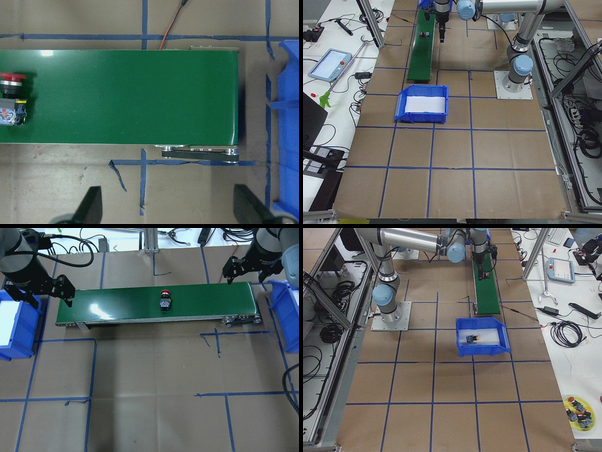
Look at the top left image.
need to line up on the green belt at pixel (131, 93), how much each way Go 4.3 cm to the left and 6.6 cm up.
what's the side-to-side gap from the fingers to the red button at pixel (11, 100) About 22.1 cm to the left, I think.
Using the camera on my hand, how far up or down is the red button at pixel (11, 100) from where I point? It's 5.7 cm up.
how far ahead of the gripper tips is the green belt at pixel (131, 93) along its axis I'd say 19.4 cm.
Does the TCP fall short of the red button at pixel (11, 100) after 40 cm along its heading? No.
